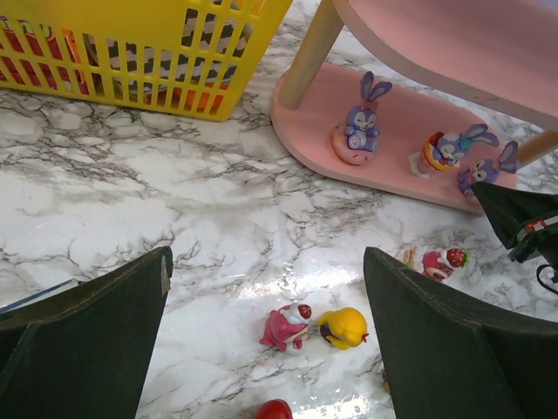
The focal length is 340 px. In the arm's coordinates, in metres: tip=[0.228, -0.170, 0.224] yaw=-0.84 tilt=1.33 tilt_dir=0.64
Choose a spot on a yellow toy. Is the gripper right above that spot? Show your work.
Yellow toy: pixel (343, 327)
Where the gripper would land: (204, 320)
Offset right in the image: about 0.124 m
Offset up in the image: about -0.007 m
Image right, in the arm's axes = (cos(yaw), sin(yaw)) = (cos(-0.84), sin(-0.84)) = (0.667, -0.745)
Image up, in the arm's axes = (-sin(yaw), cos(yaw)) = (0.745, 0.667)
Move = offset right * image right + offset up * image up = 0.124 * (0.667, -0.745) + (-0.007) * (0.745, 0.667) = (0.077, -0.097) m
Goal = tip + move = (0.228, -0.170) + (0.077, -0.097) = (0.305, -0.267) m
Length of the move = sqrt(0.077^2 + (-0.097)^2) = 0.124 m
Lined up (within 0.02 m)? 0.124 >= 0.02, so no
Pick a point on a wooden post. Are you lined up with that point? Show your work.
Wooden post: pixel (326, 25)
Where the gripper would land: (204, 320)
Offset right in the image: about 0.070 m
Offset up in the image: about 0.249 m
Image right, in the arm's axes = (cos(yaw), sin(yaw)) = (cos(-0.84), sin(-0.84)) = (0.667, -0.745)
Image up, in the arm's axes = (-sin(yaw), cos(yaw)) = (0.745, 0.667)
Move = offset right * image right + offset up * image up = 0.070 * (0.667, -0.745) + 0.249 * (0.745, 0.667) = (0.232, 0.114) m
Goal = tip + move = (0.228, -0.170) + (0.232, 0.114) = (0.460, -0.056) m
Length of the move = sqrt(0.232^2 + 0.114^2) = 0.258 m
Lined up (within 0.02 m)? 0.258 >= 0.02, so no
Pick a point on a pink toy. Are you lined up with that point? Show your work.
Pink toy: pixel (285, 332)
Where the gripper would land: (204, 320)
Offset right in the image: about 0.065 m
Offset up in the image: about -0.013 m
Image right, in the arm's axes = (cos(yaw), sin(yaw)) = (cos(-0.84), sin(-0.84)) = (0.667, -0.745)
Image up, in the arm's axes = (-sin(yaw), cos(yaw)) = (0.745, 0.667)
Move = offset right * image right + offset up * image up = 0.065 * (0.667, -0.745) + (-0.013) * (0.745, 0.667) = (0.034, -0.057) m
Goal = tip + move = (0.228, -0.170) + (0.034, -0.057) = (0.262, -0.227) m
Length of the move = sqrt(0.034^2 + (-0.057)^2) = 0.066 m
Lined up (within 0.02 m)? 0.066 >= 0.02, so no
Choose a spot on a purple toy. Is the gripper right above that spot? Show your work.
Purple toy: pixel (486, 169)
Where the gripper would land: (204, 320)
Offset right in the image: about 0.334 m
Offset up in the image: about 0.191 m
Image right, in the arm's axes = (cos(yaw), sin(yaw)) = (cos(-0.84), sin(-0.84)) = (0.667, -0.745)
Image up, in the arm's axes = (-sin(yaw), cos(yaw)) = (0.745, 0.667)
Move = offset right * image right + offset up * image up = 0.334 * (0.667, -0.745) + 0.191 * (0.745, 0.667) = (0.365, -0.121) m
Goal = tip + move = (0.228, -0.170) + (0.365, -0.121) = (0.593, -0.291) m
Length of the move = sqrt(0.365^2 + (-0.121)^2) = 0.385 m
Lined up (within 0.02 m)? 0.385 >= 0.02, so no
